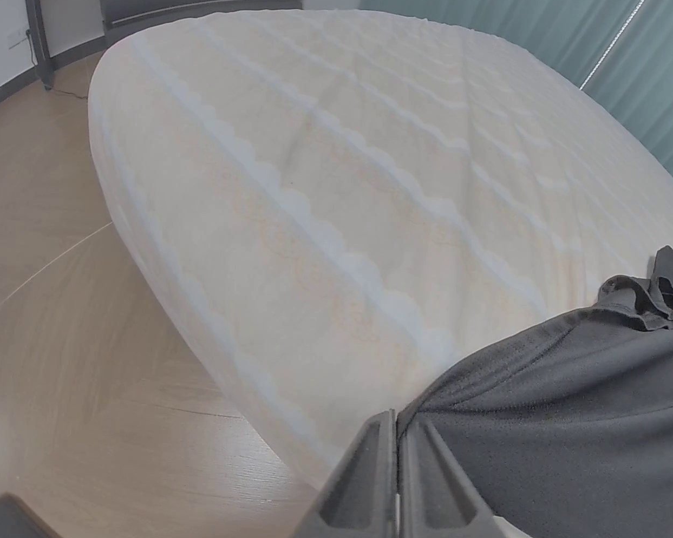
Find the depth of pixel (288, 369). Reply in plain English.
=> In camera coordinates, pixel (288, 369) has a depth of 124 millimetres.
Estimate the distance that separates pixel (458, 80) and pixel (236, 461). Reply in plain English.
=> The real-world distance between pixel (458, 80) and pixel (236, 461) is approximately 690 millimetres.
How far are pixel (541, 354) and pixel (626, 264) from each other? Reply in plain English.
=> The 3D distance between pixel (541, 354) and pixel (626, 264) comes to 204 millimetres.
what is distance of pixel (626, 264) to the camera
Reply in plain English.
=> Looking through the camera, pixel (626, 264) is about 189 millimetres away.
Compare the depth of pixel (541, 354) and pixel (236, 461). Which is farther? Reply in plain English.
=> Out of pixel (541, 354) and pixel (236, 461), the one further from the camera is pixel (236, 461).
Would you say pixel (223, 39) is behind pixel (297, 88), depth-wise, from the camera's view?
=> Yes.
Estimate depth: pixel (458, 80). Reply in plain English.
=> The range from the camera to pixel (458, 80) is 318 millimetres.
